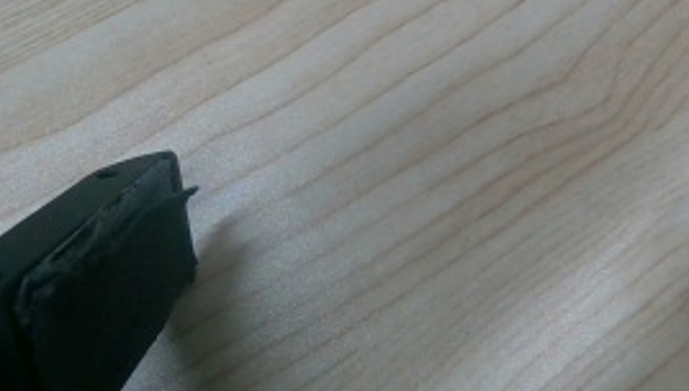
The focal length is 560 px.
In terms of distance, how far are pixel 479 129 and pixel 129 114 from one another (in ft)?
0.23

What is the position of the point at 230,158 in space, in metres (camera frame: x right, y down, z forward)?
(-0.021, -0.007, 0.110)

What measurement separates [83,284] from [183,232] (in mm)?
23

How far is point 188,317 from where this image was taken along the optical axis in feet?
0.33

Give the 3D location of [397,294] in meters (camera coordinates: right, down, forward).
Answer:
(0.010, 0.017, 0.098)

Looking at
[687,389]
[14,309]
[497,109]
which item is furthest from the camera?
[497,109]

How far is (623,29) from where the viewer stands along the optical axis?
11.3 cm

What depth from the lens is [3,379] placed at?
2.35 inches

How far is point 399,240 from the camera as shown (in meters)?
0.10

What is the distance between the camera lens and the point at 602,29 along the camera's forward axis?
113 millimetres

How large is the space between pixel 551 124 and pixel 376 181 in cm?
3.7

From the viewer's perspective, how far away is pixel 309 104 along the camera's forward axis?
113 millimetres

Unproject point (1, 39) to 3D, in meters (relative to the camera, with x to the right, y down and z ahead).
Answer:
(-0.069, -0.032, 0.123)

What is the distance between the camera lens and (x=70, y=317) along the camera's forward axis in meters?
0.06

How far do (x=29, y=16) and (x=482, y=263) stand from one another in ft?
0.35

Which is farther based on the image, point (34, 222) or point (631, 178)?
point (631, 178)

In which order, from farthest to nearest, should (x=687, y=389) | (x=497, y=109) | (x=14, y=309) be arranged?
(x=497, y=109), (x=687, y=389), (x=14, y=309)

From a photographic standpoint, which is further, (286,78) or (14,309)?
(286,78)

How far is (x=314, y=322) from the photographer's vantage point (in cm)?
9.8

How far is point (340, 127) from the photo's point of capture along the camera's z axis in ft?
0.36

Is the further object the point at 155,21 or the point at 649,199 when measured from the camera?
the point at 155,21

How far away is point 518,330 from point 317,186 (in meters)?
0.04

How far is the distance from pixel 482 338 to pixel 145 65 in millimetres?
85
